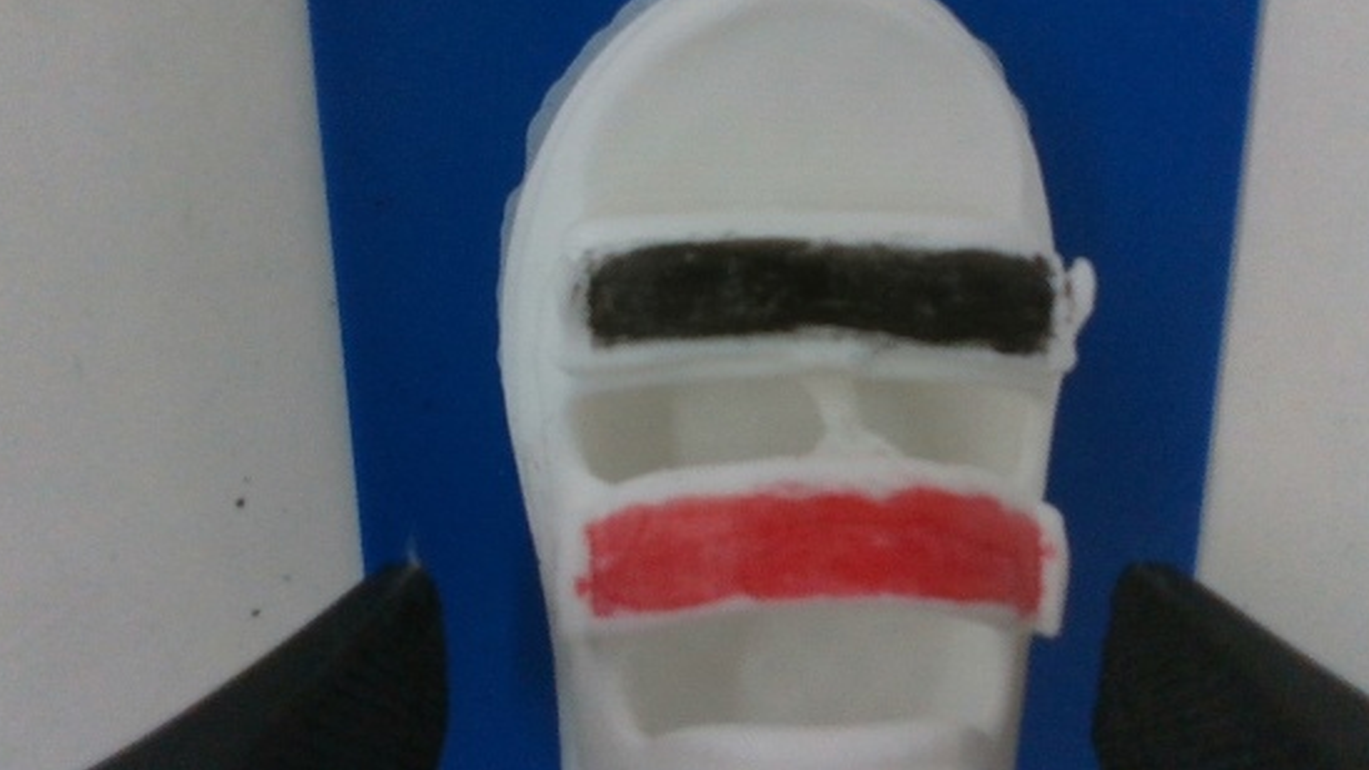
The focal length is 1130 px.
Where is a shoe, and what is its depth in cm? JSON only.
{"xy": [791, 434], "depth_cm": 10.6}
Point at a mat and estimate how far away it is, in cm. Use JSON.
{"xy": [420, 193], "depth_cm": 12.5}
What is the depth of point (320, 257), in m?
0.127
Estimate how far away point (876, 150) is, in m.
0.110
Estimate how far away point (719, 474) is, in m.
0.100
